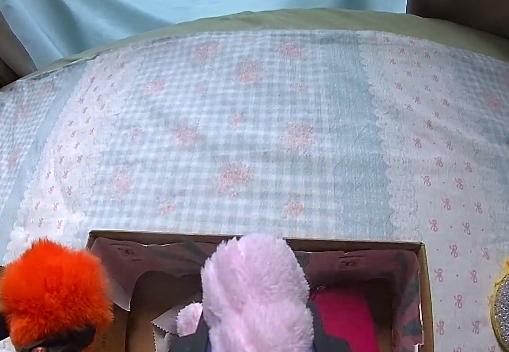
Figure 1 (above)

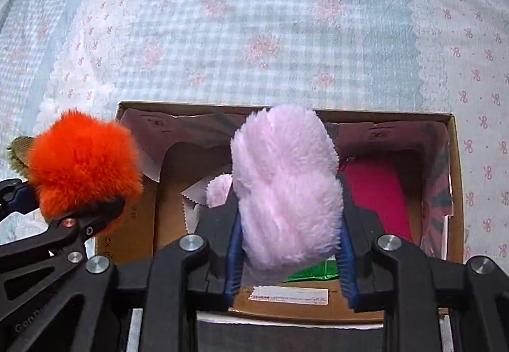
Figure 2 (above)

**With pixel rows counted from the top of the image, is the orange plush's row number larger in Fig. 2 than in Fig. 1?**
no

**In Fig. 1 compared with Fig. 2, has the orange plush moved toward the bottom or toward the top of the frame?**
toward the bottom

